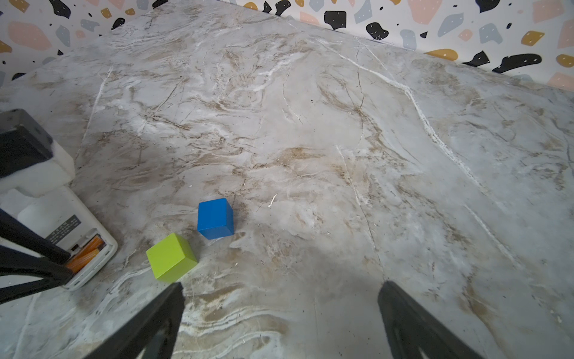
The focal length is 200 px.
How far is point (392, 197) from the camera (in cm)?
24.0
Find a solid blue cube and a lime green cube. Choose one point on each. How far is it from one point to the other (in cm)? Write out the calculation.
Solid blue cube: pixel (216, 212), depth ≈ 21.0 cm
Lime green cube: pixel (170, 256), depth ≈ 19.1 cm
Difference across the image ≈ 5.1 cm
Depth difference = 21.0 − 19.1 = 1.9 cm
Distance = √(difference across the image² + depth difference²) = √(5.1² + 1.9²) = 5.4 cm
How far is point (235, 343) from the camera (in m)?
0.178
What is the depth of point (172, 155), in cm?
29.4
